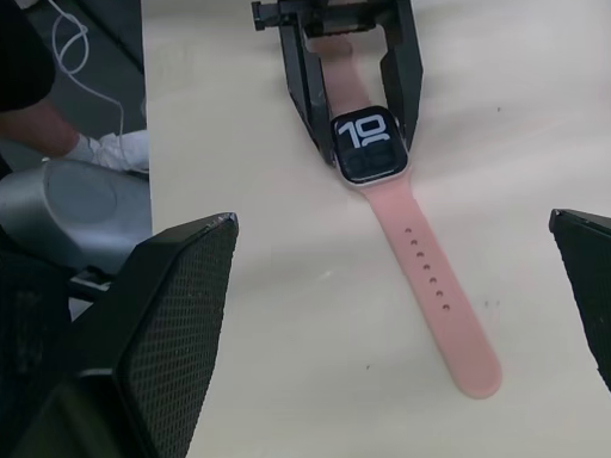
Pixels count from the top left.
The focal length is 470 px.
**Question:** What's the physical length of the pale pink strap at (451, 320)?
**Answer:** roughly 10.5 cm

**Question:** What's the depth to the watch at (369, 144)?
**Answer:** roughly 23.0 cm

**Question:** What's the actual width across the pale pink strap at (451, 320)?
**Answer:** roughly 2.0 cm

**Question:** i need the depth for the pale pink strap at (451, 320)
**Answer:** roughly 20.4 cm

